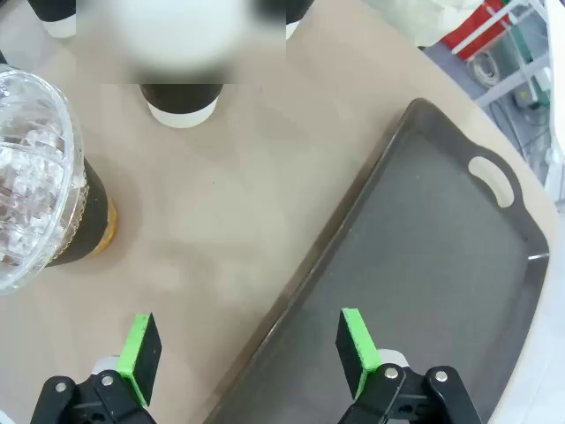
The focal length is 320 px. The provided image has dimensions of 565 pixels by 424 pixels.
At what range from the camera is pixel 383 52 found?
0.33m

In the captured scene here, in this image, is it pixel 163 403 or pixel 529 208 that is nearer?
pixel 163 403

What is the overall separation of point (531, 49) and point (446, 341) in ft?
9.42

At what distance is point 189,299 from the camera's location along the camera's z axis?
0.766 ft

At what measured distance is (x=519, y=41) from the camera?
1751 millimetres

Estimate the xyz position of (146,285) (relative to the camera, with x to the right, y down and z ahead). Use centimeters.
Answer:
(-10.4, 5.1, 22.7)

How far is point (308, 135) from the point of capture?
0.925ft

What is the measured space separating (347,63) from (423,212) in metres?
0.18

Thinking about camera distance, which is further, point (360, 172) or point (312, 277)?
point (360, 172)

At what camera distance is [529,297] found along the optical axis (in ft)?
1.03

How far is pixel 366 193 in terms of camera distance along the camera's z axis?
11.09 inches

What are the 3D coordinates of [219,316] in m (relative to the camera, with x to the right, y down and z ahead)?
(-0.049, 0.076, 0.237)

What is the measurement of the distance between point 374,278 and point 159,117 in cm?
23.0

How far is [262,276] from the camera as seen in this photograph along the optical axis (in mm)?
251

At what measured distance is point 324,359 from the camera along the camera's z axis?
249mm

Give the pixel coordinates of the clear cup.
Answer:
[43, 185]

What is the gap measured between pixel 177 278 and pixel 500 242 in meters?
0.36
